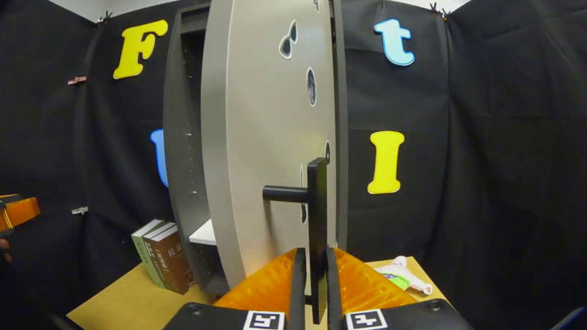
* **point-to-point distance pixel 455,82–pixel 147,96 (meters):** 1.379
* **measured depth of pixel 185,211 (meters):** 0.510
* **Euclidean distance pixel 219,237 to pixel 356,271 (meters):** 0.072
